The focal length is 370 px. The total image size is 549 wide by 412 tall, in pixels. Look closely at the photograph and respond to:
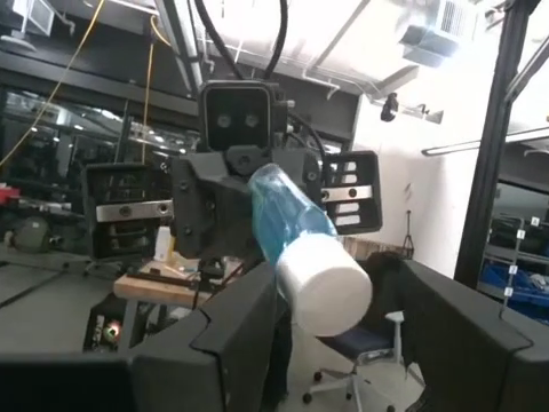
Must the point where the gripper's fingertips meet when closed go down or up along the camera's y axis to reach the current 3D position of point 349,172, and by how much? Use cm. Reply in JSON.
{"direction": "up", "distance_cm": 4.4}

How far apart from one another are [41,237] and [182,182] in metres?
4.88

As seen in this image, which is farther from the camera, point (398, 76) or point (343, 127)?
point (343, 127)

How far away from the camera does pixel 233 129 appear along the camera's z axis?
253mm

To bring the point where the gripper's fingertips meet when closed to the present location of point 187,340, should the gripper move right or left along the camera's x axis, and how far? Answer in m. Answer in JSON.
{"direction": "left", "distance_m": 0.035}

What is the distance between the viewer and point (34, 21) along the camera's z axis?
424.4cm

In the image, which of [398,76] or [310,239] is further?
[398,76]

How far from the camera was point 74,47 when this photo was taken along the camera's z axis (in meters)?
4.63

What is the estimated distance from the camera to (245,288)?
0.09 m

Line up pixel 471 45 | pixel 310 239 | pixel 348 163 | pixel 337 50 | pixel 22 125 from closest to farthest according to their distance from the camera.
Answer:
pixel 310 239 < pixel 348 163 < pixel 471 45 < pixel 337 50 < pixel 22 125

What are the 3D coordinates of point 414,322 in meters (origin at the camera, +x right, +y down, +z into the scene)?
(0.036, 0.030, 0.092)

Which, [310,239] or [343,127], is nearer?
[310,239]

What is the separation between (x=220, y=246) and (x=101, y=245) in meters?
0.07

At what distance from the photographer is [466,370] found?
0.07 m

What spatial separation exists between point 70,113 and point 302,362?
153.42 inches

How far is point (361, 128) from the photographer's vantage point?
4991 mm

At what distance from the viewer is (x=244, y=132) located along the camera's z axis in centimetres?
25.5

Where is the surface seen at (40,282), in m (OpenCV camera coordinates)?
(-2.273, 0.746, 3.814)

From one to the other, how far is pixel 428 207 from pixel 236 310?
508.4 centimetres

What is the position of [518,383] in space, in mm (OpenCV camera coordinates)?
(38, 28, 53)

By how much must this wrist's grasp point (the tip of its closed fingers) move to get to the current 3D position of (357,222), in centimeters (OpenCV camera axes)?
(3.9, -0.8, 15.3)

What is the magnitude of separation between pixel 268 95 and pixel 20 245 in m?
4.96

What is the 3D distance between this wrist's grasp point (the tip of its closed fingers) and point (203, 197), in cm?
11.7

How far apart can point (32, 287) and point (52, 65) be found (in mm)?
2615

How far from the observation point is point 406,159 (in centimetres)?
484.0

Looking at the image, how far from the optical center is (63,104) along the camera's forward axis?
15.123ft

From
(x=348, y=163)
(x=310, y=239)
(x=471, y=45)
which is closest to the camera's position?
(x=310, y=239)
